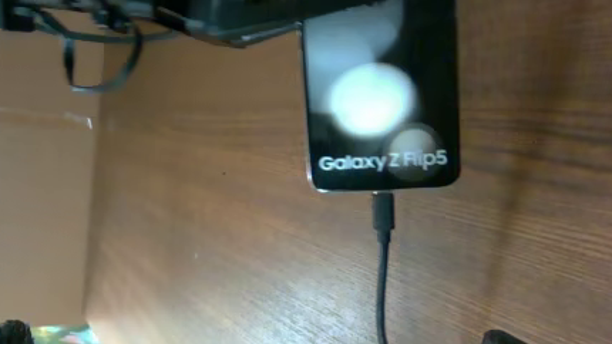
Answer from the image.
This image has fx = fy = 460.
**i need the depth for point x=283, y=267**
~14.3 inches

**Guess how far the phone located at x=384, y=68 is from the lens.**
~8.5 inches

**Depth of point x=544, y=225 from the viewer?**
~8.6 inches

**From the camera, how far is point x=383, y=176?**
~8.6 inches

